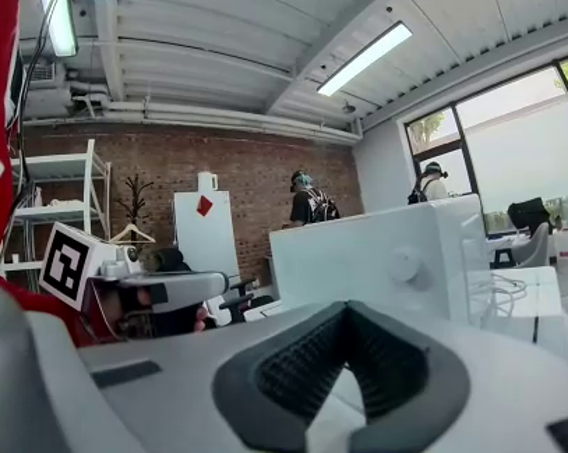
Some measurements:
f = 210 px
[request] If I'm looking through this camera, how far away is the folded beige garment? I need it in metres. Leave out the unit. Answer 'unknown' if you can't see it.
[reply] unknown
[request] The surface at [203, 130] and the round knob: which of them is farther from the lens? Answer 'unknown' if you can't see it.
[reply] surface at [203, 130]
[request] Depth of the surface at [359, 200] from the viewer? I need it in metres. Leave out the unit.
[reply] 3.63
